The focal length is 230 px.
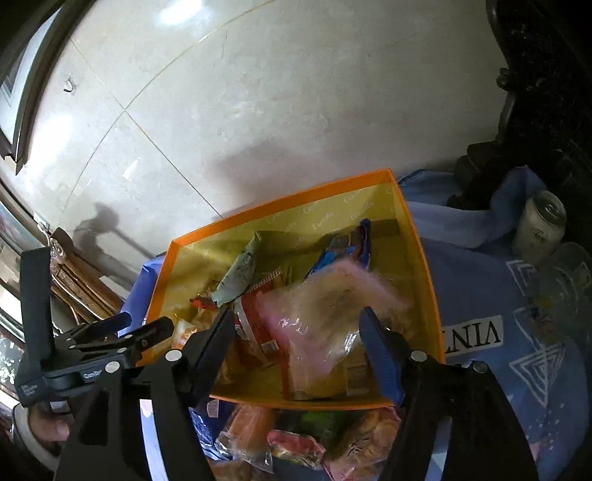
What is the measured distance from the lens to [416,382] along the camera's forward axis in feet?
0.199

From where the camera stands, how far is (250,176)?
1.050 feet

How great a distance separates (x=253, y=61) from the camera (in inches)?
7.13

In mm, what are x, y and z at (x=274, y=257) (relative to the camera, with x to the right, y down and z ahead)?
(-33, 9, 340)

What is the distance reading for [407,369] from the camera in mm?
69

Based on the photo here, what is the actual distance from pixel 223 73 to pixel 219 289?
0.840 ft

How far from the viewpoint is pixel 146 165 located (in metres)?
0.292

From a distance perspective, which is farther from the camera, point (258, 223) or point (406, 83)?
point (258, 223)

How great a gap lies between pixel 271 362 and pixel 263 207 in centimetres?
19.1

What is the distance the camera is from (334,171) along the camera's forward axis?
12.09 inches

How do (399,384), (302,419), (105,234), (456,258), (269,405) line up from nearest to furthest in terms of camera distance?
1. (399,384)
2. (269,405)
3. (302,419)
4. (456,258)
5. (105,234)

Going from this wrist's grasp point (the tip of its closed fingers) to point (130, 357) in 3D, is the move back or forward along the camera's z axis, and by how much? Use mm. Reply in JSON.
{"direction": "back", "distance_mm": 30}

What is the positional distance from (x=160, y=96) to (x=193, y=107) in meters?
0.052

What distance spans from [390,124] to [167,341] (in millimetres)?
412

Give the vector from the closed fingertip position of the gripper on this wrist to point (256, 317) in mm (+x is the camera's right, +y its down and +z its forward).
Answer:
(-51, 44, 139)

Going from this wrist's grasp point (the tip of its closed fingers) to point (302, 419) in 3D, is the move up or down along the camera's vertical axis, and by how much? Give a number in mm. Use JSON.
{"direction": "down", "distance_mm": 141}

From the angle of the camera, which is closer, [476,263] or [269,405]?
[269,405]

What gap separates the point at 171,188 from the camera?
33.7cm

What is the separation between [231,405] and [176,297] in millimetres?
177

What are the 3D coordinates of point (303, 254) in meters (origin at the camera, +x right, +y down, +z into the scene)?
(0.010, 0.004, 0.335)

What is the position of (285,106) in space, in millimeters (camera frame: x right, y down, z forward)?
(-13, -172, 230)

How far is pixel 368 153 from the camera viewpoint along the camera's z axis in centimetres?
27.6

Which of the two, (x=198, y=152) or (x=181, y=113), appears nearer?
(x=181, y=113)

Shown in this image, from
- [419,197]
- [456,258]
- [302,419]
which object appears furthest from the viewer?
[419,197]

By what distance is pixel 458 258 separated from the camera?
0.221 m

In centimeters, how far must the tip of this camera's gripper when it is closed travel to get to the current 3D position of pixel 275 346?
15.2

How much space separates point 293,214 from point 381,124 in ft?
0.534
